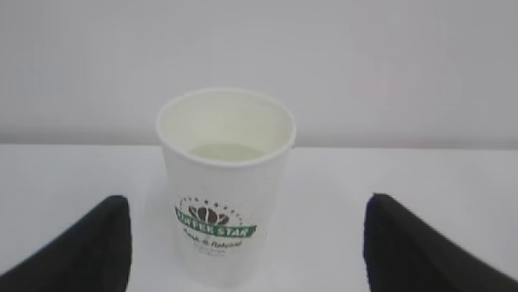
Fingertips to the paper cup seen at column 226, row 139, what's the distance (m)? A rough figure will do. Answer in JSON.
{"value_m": 0.19}
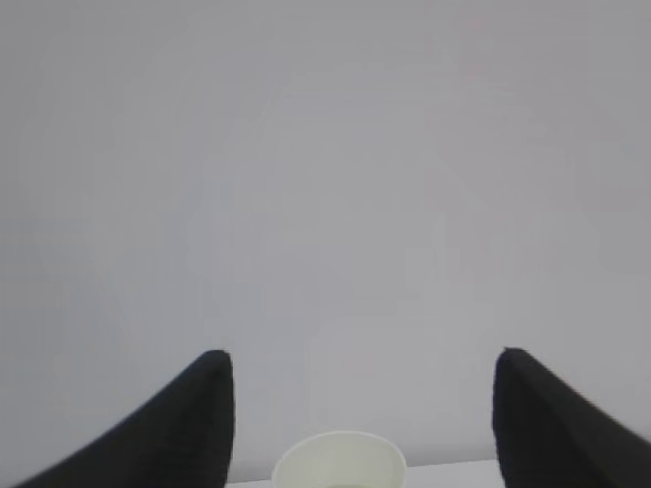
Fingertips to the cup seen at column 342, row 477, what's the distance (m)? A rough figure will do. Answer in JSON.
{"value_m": 0.30}
